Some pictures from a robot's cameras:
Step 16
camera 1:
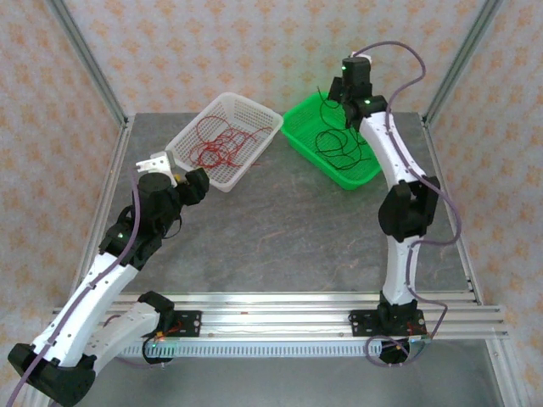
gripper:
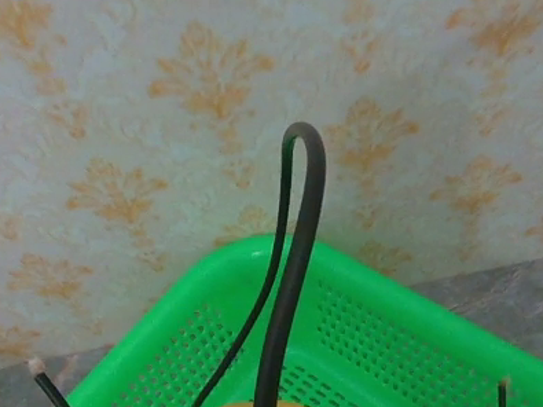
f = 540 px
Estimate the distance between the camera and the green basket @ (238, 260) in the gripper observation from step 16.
0.34 m

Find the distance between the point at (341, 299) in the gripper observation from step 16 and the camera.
0.33 m

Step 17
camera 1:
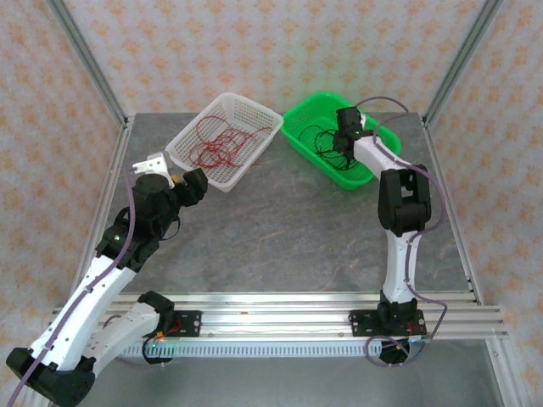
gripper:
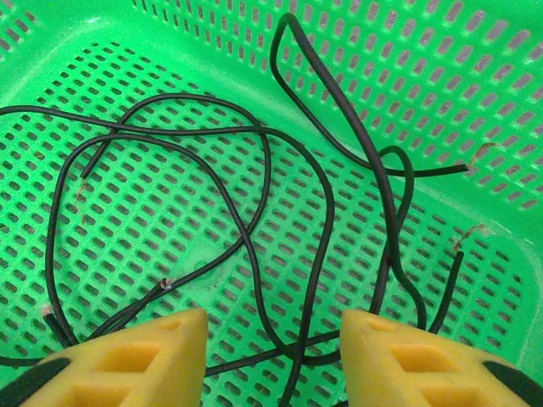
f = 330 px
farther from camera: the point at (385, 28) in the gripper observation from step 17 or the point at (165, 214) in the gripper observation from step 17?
The point at (165, 214) in the gripper observation from step 17

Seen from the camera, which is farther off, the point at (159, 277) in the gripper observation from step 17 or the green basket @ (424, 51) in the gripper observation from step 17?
The point at (159, 277) in the gripper observation from step 17

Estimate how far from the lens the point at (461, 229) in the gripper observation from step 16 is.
0.38 m

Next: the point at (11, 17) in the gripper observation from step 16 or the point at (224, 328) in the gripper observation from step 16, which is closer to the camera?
The point at (11, 17) in the gripper observation from step 16

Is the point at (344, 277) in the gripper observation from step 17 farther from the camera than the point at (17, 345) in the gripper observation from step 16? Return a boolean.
False

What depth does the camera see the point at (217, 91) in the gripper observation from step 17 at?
0.19 m

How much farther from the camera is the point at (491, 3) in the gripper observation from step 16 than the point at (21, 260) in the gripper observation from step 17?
0.08 m

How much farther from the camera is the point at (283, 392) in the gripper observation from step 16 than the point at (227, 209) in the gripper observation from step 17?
0.21 m

